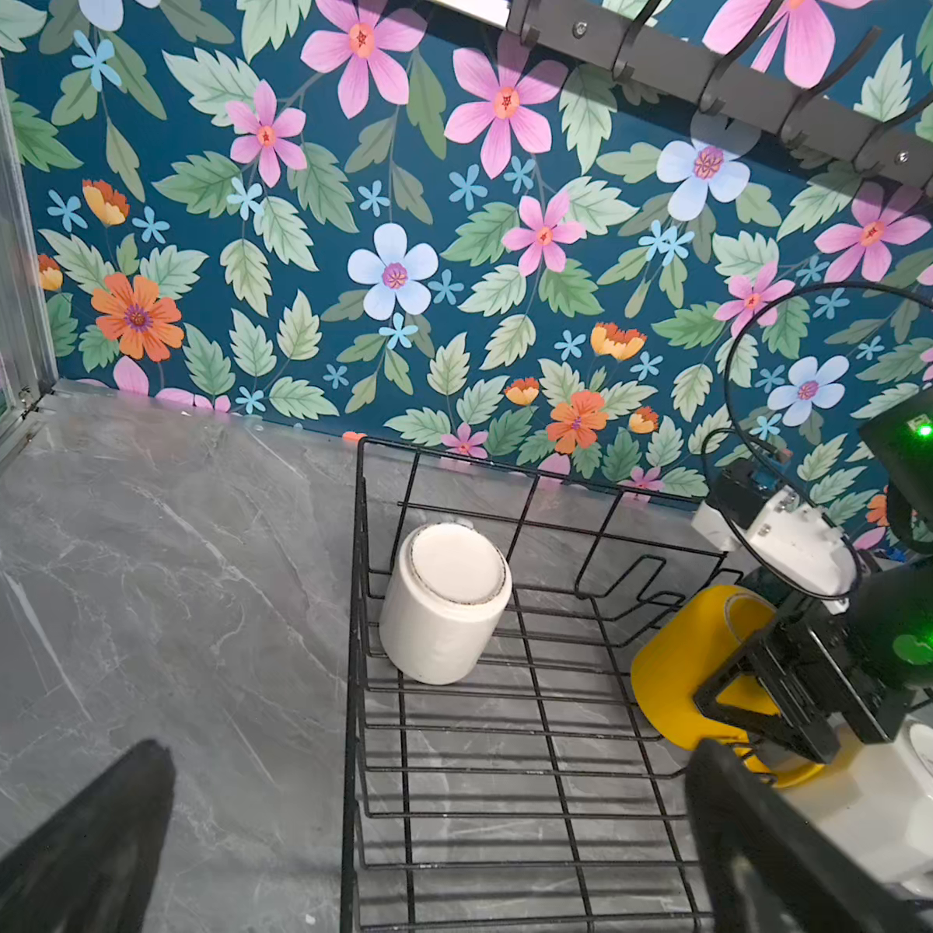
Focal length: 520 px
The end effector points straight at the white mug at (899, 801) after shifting 27 cm right and 21 cm down.
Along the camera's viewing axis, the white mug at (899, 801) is 31 cm out.
